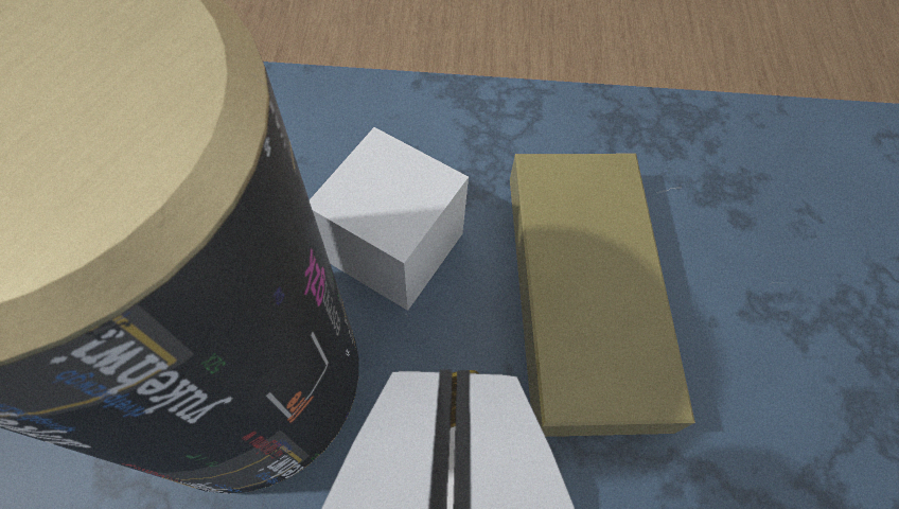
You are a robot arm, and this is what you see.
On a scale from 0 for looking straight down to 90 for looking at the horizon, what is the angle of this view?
28°
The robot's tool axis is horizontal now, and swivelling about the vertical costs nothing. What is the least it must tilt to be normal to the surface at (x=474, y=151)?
90°
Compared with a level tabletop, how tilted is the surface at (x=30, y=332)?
45°
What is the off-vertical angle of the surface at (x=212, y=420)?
0°
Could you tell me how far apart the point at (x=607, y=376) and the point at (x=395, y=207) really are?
0.077 m
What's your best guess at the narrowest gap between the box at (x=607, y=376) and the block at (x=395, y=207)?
0.018 m
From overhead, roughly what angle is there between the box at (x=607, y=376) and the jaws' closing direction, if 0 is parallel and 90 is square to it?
86°
